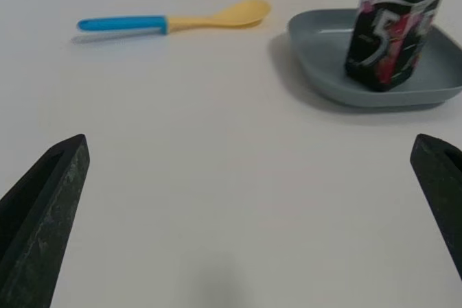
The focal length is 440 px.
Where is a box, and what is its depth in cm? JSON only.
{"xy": [393, 26], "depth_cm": 29.9}
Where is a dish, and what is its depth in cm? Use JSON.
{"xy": [323, 39], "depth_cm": 39.2}
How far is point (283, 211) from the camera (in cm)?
24.7
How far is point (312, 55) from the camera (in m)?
0.37
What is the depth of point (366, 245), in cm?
23.1
